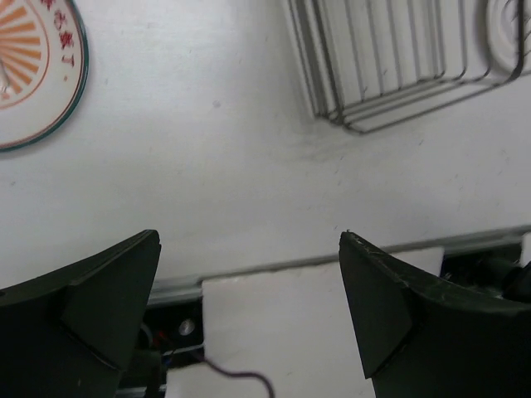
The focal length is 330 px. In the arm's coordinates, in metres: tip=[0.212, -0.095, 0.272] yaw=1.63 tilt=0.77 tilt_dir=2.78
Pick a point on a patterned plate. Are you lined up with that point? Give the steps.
Patterned plate: at (43, 37)
Spot straight below the gripper: (177, 176)
Error right in the picture ≈ -0.123 m
Error up in the picture ≈ 0.143 m
Picture right, in the arm's axes = (cos(yaw), sin(yaw)) = (cos(1.63), sin(1.63)) = (-0.059, 0.998)
Picture up, in the arm's axes = (-sin(yaw), cos(yaw)) = (-0.998, -0.059)
Move = error right × picture right + error up × picture up = -0.123 × (-0.059, 0.998) + 0.143 × (-0.998, -0.059) = (-0.135, -0.131) m
New position = tip + move = (0.212, -0.095) + (-0.135, -0.131) = (0.077, -0.226) m
Length of the move = √((-0.135)² + (-0.131)²) = 0.188 m
Lined up (within 0.02 m)? 0.188 ≥ 0.02, so no
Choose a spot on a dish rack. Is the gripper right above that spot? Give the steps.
Dish rack: at (386, 62)
Spot straight below the gripper: (177, 176)
Error right in the picture ≈ 0.282 m
Error up in the picture ≈ 0.146 m
Picture right, in the arm's axes = (cos(yaw), sin(yaw)) = (cos(1.63), sin(1.63)) = (-0.059, 0.998)
Picture up, in the arm's axes = (-sin(yaw), cos(yaw)) = (-0.998, -0.059)
Move = error right × picture right + error up × picture up = 0.282 × (-0.059, 0.998) + 0.146 × (-0.998, -0.059) = (-0.162, 0.273) m
New position = tip + move = (0.212, -0.095) + (-0.162, 0.273) = (0.050, 0.178) m
Length of the move = √((-0.162)² + 0.273²) = 0.317 m
Lined up (within 0.02 m)? 0.317 ≥ 0.02, so no
